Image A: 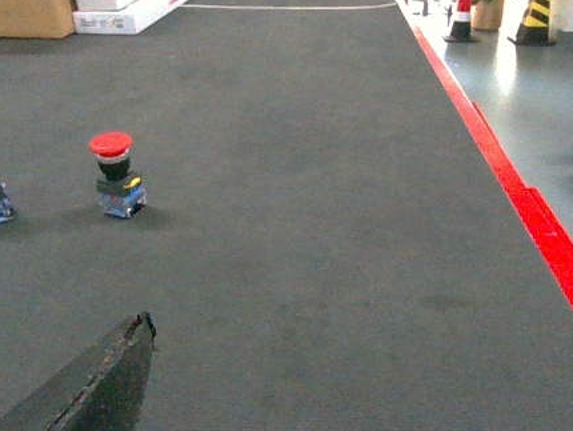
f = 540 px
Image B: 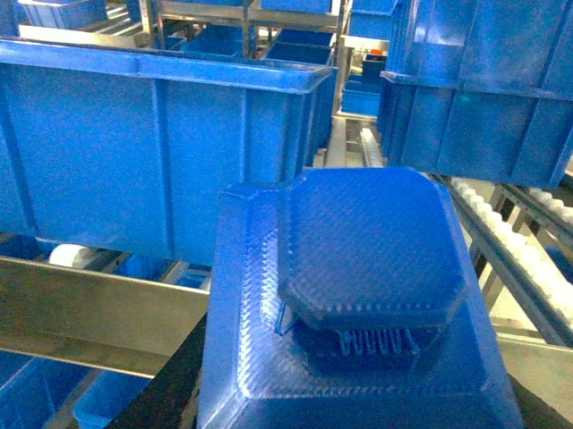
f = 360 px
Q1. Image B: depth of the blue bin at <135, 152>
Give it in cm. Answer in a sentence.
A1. In camera coordinates, the blue bin at <135, 152> has a depth of 28 centimeters.

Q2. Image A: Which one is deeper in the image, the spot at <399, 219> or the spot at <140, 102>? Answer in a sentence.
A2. Looking at the spot at <140, 102> and the spot at <399, 219>, the one further back is the spot at <140, 102>.

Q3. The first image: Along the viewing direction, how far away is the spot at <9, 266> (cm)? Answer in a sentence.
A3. Along the camera's viewing axis, the spot at <9, 266> is 48 centimeters out.

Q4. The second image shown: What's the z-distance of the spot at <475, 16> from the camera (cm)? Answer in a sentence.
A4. Along the camera's viewing axis, the spot at <475, 16> is 58 centimeters out.

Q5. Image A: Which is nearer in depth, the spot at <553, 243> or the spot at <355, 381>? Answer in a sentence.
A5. Checking the spot at <553, 243> against the spot at <355, 381>, the one with less depth is the spot at <355, 381>.

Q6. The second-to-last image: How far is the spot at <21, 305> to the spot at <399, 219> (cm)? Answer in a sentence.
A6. The vector from the spot at <21, 305> to the spot at <399, 219> has a length of 35 centimeters.

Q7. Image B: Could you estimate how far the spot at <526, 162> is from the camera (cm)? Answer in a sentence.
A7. Measured from the camera, the spot at <526, 162> is 66 centimeters away.

